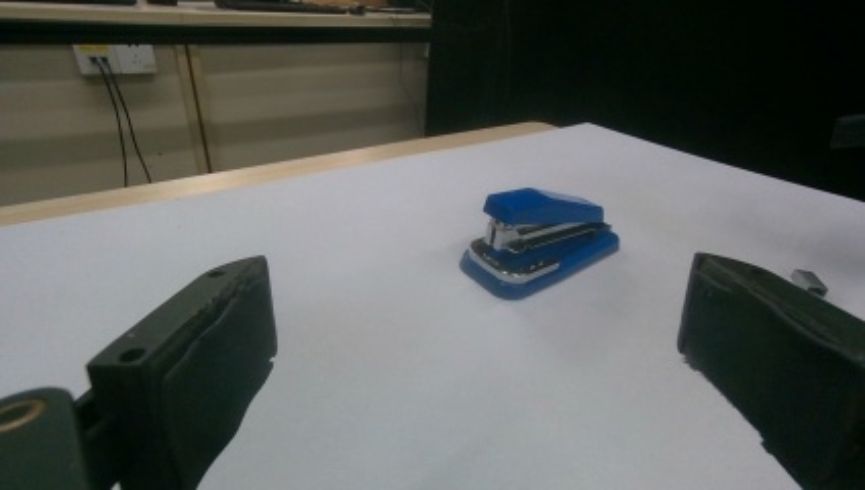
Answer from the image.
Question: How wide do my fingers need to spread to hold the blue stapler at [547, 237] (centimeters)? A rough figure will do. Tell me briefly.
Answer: The blue stapler at [547, 237] has a width of 7 centimeters.

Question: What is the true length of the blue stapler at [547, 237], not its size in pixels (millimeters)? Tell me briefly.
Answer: The maximum extent of the blue stapler at [547, 237] is roughly 107 millimeters.

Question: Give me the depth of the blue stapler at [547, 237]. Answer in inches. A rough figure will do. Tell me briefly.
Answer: The blue stapler at [547, 237] appears at a camera distance of 12 inches.

